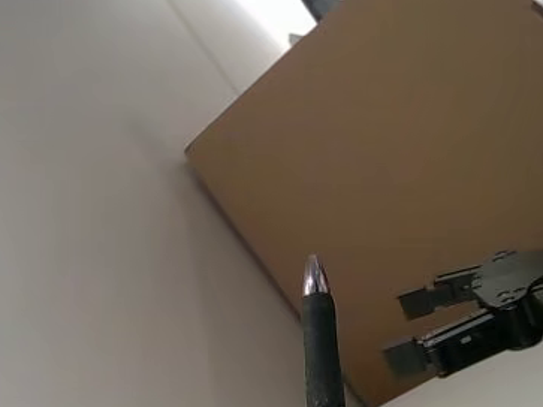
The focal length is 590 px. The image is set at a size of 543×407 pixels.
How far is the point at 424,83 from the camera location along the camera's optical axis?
2.607 ft

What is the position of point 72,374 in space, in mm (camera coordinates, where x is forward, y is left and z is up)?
(631, 212, -183)

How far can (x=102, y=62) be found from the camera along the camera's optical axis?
3.436 ft

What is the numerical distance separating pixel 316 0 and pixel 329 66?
1.15 metres

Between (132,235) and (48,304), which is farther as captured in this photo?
(132,235)

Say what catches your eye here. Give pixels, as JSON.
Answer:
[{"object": "pen", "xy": [320, 349]}]

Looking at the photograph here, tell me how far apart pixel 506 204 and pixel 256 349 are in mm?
419

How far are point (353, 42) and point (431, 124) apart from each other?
15.7 cm

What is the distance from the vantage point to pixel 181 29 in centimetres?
136.9

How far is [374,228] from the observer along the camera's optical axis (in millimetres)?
866

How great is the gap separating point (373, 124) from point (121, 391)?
48.2cm

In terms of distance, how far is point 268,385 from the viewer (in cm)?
85.7

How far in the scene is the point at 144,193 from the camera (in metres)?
0.91

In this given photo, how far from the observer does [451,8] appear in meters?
0.76

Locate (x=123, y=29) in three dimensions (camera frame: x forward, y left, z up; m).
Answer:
(1.172, 0.283, 0.333)

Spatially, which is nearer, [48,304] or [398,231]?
[48,304]

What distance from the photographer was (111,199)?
0.85 meters

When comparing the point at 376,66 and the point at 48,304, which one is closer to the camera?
the point at 48,304
